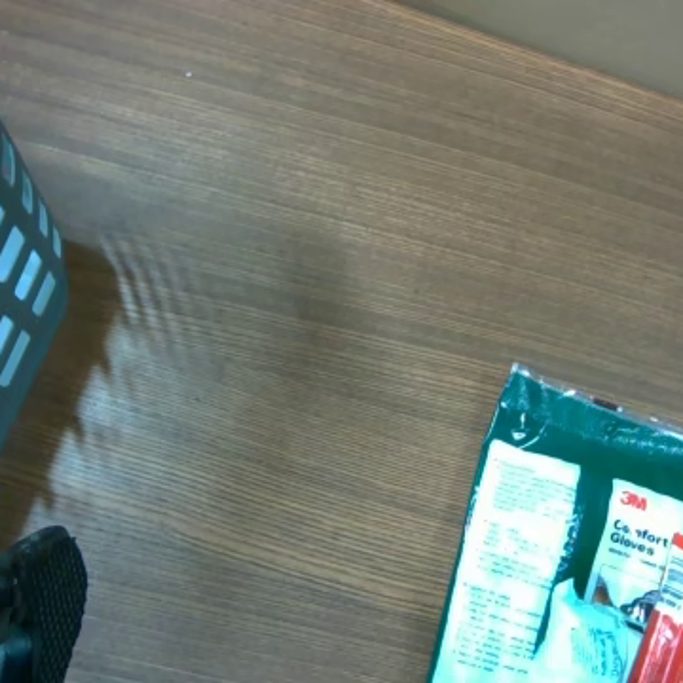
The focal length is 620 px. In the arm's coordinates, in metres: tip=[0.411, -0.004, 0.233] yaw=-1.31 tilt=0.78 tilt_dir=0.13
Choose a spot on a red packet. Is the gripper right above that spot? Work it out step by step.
Red packet: at (680, 623)
Going straight down, the gripper lands at: (340, 549)
Gap right in the picture ≈ 0.183 m
Gap up in the picture ≈ -0.036 m
Picture right, in the arm's axes = (cos(yaw), sin(yaw)) = (cos(-1.31), sin(-1.31)) = (0.258, -0.966)
Picture up, in the arm's axes = (-sin(yaw), cos(yaw)) = (0.966, 0.258)
Move = gap right × picture right + gap up × picture up = 0.183 × (0.258, -0.966) + (-0.036) × (0.966, 0.258) = (0.012, -0.186) m
Goal = tip + move = (0.411, -0.004) + (0.012, -0.186) = (0.423, -0.190) m
Distance to move = √(0.012² + (-0.186)²) = 0.186 m
Lined up (within 0.02 m)? 0.186 ≥ 0.02, so no
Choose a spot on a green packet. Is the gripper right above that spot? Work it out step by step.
Green packet: at (590, 484)
Going straight down, the gripper lands at: (340, 549)
Gap right in the picture ≈ 0.137 m
Gap up in the picture ≈ 0.036 m
Picture right, in the arm's axes = (cos(yaw), sin(yaw)) = (cos(-1.31), sin(-1.31)) = (0.258, -0.966)
Picture up, in the arm's axes = (-sin(yaw), cos(yaw)) = (0.966, 0.258)
Move = gap right × picture right + gap up × picture up = 0.137 × (0.258, -0.966) + 0.036 × (0.966, 0.258) = (0.070, -0.123) m
Goal = tip + move = (0.411, -0.004) + (0.070, -0.123) = (0.481, -0.127) m
Distance to move = √(0.070² + (-0.123)²) = 0.142 m
Lined up (within 0.02 m)? 0.142 ≥ 0.02, so no
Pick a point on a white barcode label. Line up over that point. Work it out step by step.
White barcode label: at (680, 585)
Going straight down, the gripper lands at: (340, 549)
Gap right in the picture ≈ 0.185 m
Gap up in the picture ≈ -0.017 m
Picture right, in the arm's axes = (cos(yaw), sin(yaw)) = (cos(-1.31), sin(-1.31)) = (0.258, -0.966)
Picture up, in the arm's axes = (-sin(yaw), cos(yaw)) = (0.966, 0.258)
Move = gap right × picture right + gap up × picture up = 0.185 × (0.258, -0.966) + (-0.017) × (0.966, 0.258) = (0.031, -0.183) m
Goal = tip + move = (0.411, -0.004) + (0.031, -0.183) = (0.442, -0.187) m
Distance to move = √(0.031² + (-0.183)²) = 0.186 m
Lined up already (within 0.02 m)? 0.186 ≥ 0.02, so no
